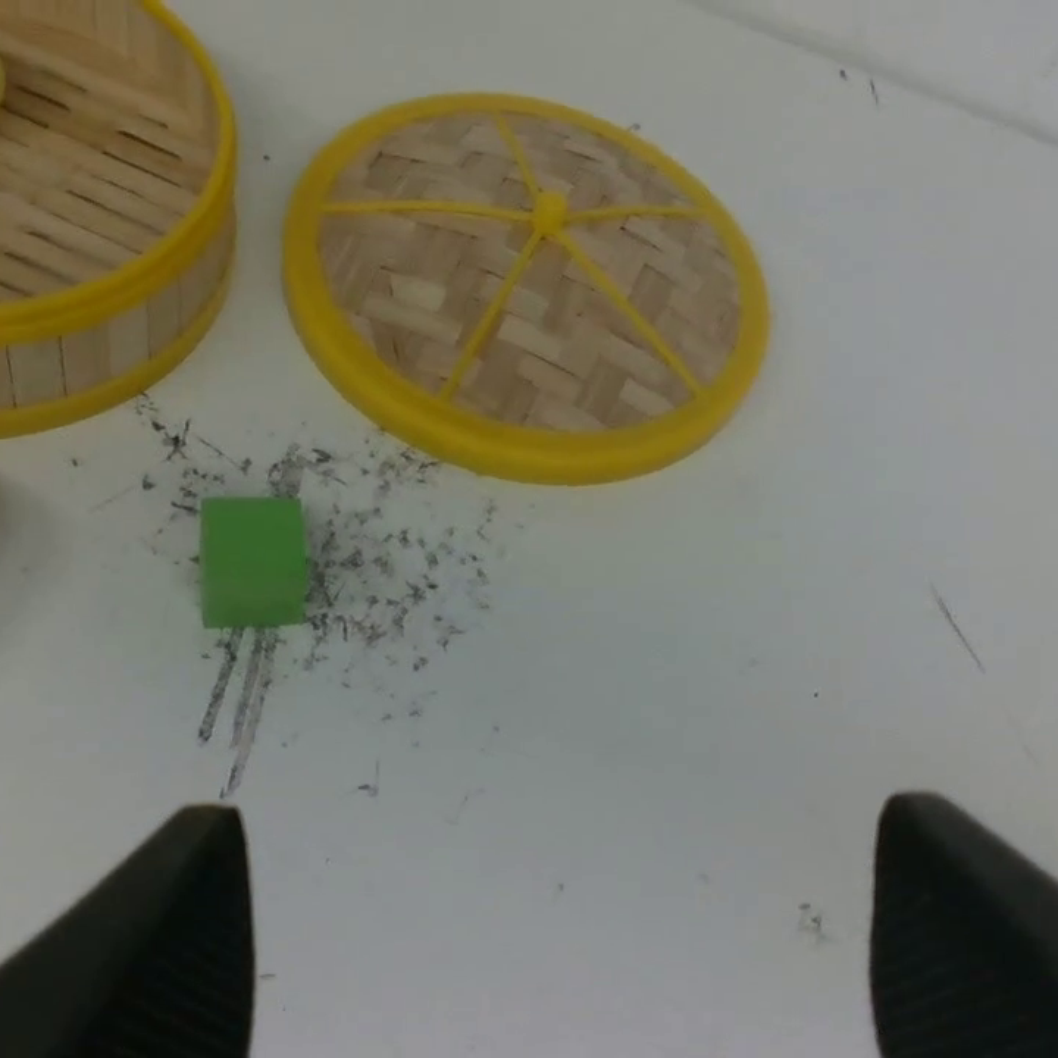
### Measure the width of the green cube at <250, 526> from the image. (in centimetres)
3.6 centimeters.

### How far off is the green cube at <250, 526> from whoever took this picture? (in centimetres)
46.5 centimeters.

